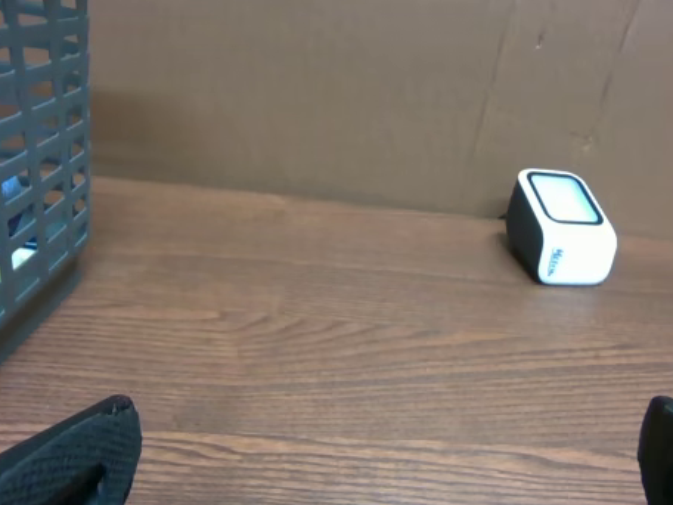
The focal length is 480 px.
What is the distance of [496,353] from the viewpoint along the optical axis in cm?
38.8

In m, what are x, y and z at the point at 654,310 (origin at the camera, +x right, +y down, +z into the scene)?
(0.333, 0.061, 0.471)

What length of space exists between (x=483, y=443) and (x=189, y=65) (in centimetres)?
51.1

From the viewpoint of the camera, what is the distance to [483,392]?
1.146 ft

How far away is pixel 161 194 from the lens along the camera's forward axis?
59.2 cm

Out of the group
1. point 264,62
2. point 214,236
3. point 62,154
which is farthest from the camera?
point 264,62

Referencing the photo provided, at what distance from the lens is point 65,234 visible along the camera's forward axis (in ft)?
1.263

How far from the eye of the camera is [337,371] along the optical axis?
0.356m

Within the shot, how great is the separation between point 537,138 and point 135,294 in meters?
0.491

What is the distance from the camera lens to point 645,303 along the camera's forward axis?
481mm

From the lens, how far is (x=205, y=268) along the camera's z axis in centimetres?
46.1

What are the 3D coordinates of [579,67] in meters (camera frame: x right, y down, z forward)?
(0.289, -0.221, 0.545)

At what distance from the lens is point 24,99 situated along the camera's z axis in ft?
1.001

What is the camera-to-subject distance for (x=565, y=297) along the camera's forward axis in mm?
477

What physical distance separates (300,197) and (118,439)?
551 mm

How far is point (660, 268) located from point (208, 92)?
0.593m

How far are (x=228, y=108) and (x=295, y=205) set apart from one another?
14.3cm

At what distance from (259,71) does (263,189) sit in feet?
0.481

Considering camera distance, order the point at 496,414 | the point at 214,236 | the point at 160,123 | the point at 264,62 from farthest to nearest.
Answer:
the point at 160,123, the point at 264,62, the point at 214,236, the point at 496,414

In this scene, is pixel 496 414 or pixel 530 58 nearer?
pixel 496 414

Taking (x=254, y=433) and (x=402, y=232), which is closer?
(x=254, y=433)

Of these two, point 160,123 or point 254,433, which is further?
point 160,123

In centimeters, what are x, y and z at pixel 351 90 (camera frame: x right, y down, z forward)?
(2.0, -19.3, 57.4)
